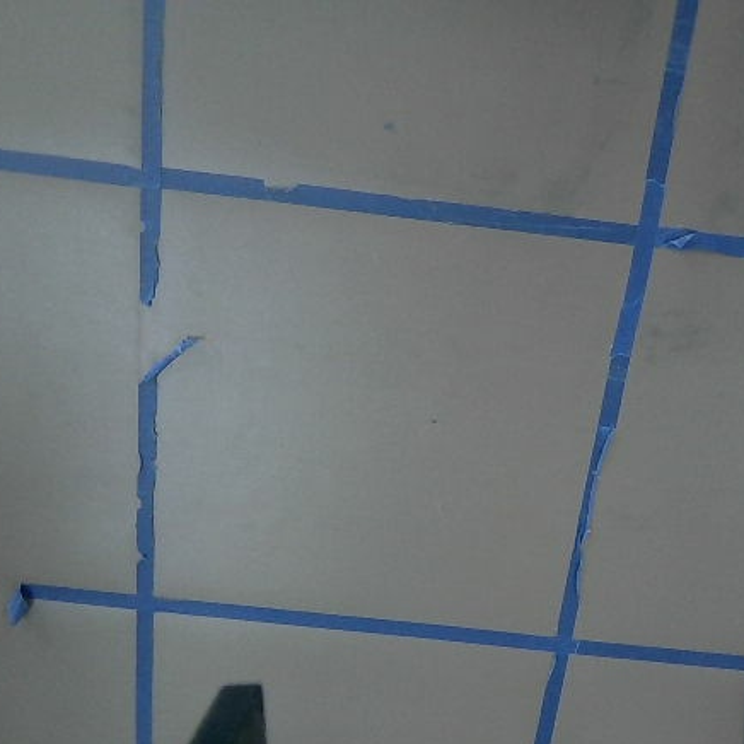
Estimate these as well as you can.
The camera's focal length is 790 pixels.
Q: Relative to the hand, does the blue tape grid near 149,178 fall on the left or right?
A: left
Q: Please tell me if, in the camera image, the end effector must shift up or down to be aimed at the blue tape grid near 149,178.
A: up
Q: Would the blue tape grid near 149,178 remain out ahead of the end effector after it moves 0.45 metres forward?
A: no
